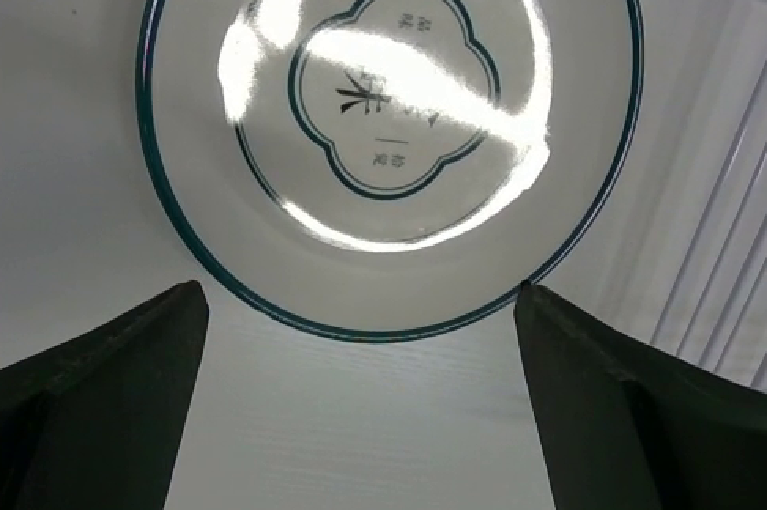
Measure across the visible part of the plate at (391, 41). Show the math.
True size ≈ 18.3 cm
Edges: (137, 91), (640, 91)
Apparent size = 640 − 137 = 503 px
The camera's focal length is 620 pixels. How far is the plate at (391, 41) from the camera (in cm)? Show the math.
Distance from the camera = focal length × true size / apparent size = 620 × 18.3 / 503 = 22.6 cm
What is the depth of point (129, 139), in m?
0.199
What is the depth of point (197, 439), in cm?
24.3
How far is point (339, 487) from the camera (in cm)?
27.3
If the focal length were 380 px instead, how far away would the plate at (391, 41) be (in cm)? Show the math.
Distance from the camera = focal length × true size / apparent size = 380 × 18.3 / 503 = 13.8 cm
